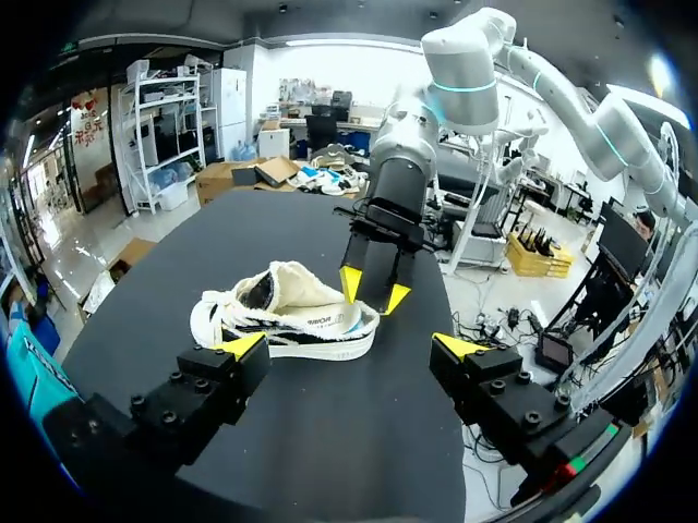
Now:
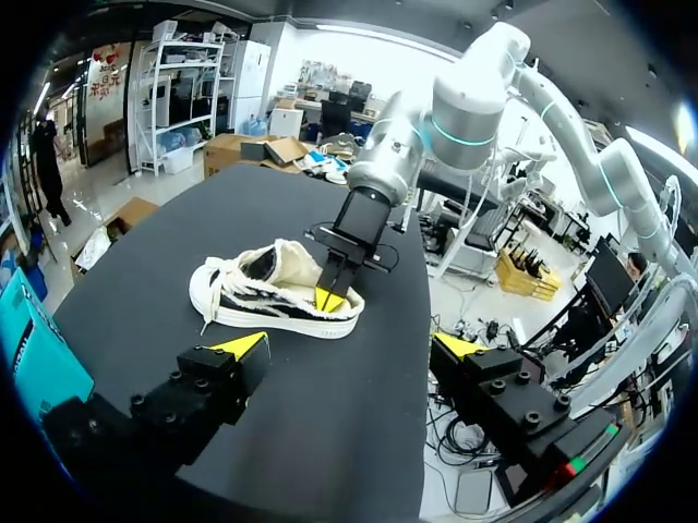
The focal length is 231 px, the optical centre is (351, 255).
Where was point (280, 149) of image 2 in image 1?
[272, 170]
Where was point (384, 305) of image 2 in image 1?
[400, 315]
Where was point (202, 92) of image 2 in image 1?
[186, 125]
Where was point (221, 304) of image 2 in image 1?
[224, 339]
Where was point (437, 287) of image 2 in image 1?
[452, 283]
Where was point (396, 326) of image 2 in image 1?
[416, 334]
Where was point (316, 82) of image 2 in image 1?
[297, 98]
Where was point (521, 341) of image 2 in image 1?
[543, 324]
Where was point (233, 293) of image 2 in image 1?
[235, 326]
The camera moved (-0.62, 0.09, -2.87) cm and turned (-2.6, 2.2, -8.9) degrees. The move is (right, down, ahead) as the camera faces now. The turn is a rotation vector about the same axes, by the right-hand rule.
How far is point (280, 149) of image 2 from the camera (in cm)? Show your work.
In image 1: (272, 170)
Lens distortion: too large to triangulate
Depth ≈ 137.8 cm
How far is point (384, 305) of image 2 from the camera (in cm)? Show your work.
In image 1: (400, 315)
Lens distortion: small
Without the rotation = (400, 315) rotated by (2.6, -2.2, 8.9) degrees = (381, 310)
Disparity in y = 310 − 305 = 5 px, too small to triangulate
Depth ≈ 39.3 cm
